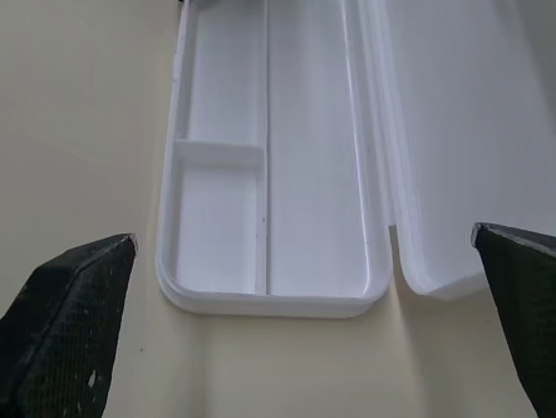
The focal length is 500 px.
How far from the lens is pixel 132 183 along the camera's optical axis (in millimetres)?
208

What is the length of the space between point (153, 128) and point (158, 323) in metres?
0.089

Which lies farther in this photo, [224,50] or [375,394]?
[224,50]

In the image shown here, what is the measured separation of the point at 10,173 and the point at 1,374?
0.169m

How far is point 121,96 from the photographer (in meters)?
0.227

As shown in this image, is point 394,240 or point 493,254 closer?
point 493,254

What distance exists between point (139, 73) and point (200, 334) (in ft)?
0.422

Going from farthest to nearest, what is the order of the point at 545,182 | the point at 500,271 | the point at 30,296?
1. the point at 545,182
2. the point at 500,271
3. the point at 30,296

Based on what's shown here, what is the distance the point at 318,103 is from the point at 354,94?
0.020 meters

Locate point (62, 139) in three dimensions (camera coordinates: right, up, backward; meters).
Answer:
(-0.095, 0.030, -0.212)

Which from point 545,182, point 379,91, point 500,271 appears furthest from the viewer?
point 379,91

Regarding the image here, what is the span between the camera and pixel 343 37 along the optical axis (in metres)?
0.263

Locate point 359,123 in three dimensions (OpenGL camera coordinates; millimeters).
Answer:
(39, 41, -235)

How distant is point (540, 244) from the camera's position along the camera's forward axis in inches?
3.22

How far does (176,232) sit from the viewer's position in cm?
20.0

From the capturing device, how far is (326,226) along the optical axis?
0.209 m

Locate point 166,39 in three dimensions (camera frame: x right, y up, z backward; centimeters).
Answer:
(-5.7, 8.6, -24.7)

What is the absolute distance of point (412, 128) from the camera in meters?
0.219

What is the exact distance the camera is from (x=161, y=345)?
0.181 metres

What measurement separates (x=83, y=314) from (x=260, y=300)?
12.0 centimetres

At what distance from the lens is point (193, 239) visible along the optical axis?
0.656ft

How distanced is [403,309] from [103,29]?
19.6cm

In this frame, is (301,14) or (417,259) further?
(301,14)
